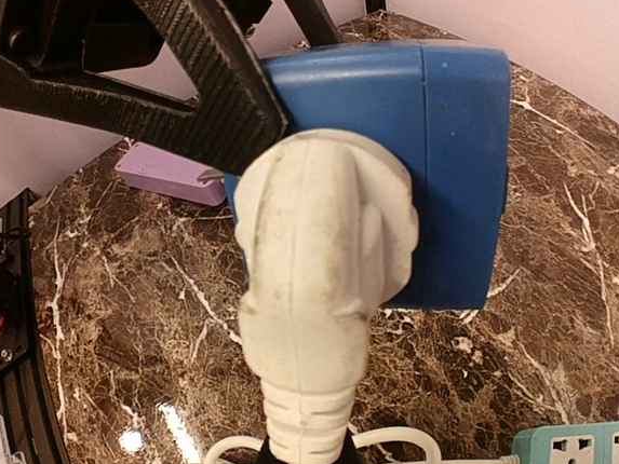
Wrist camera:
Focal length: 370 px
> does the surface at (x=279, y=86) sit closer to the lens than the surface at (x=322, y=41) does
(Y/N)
Y
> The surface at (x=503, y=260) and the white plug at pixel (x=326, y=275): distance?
~28.8 cm
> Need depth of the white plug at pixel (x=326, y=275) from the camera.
~4.5 cm
